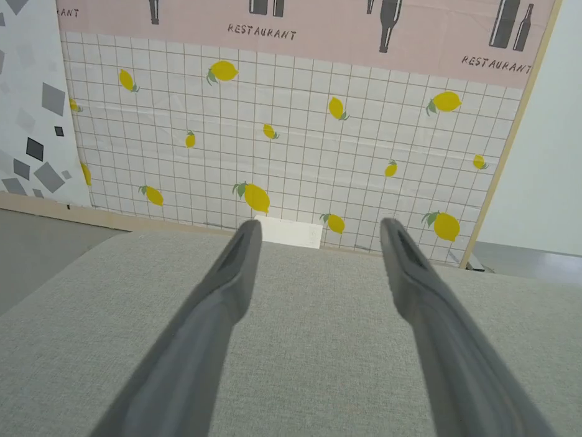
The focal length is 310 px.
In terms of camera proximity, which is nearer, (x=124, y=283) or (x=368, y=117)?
(x=124, y=283)

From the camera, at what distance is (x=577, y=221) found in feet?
3.33

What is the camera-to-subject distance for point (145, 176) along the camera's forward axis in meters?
1.01

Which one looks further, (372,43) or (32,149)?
(32,149)

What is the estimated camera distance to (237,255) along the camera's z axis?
97 millimetres

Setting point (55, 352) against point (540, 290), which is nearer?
point (55, 352)

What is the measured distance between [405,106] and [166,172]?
74.6 centimetres

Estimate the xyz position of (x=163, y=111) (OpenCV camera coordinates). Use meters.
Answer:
(-0.373, -0.315, 0.900)

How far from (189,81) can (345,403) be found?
34.09 inches

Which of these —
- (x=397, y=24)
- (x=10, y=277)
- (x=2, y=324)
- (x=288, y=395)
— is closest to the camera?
(x=288, y=395)

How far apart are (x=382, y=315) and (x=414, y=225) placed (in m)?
0.67

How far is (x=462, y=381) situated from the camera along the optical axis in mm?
67

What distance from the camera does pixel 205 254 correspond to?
0.43m

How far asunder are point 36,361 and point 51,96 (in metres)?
0.97

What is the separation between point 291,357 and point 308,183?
2.273 ft

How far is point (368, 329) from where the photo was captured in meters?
0.32

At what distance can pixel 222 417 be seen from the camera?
23.2 centimetres

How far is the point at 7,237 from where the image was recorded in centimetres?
106.0

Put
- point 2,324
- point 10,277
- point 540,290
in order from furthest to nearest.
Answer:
1. point 10,277
2. point 540,290
3. point 2,324

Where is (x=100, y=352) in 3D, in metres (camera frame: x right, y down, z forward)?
(-0.168, 0.119, 0.278)

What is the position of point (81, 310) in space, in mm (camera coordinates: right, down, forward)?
(-215, 94, 323)

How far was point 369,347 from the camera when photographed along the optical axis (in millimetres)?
297

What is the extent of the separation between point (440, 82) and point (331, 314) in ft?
2.32
